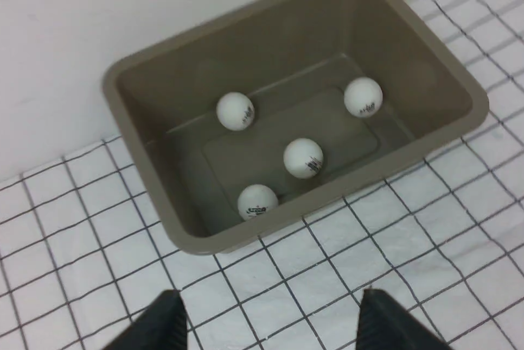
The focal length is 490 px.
### Width of the ball at [363, 95] please. Answer in inches. Leave out the unit.
1.7

